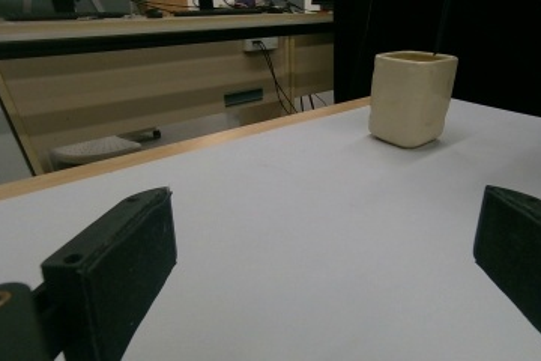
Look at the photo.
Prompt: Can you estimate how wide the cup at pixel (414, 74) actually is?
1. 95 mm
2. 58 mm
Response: 1

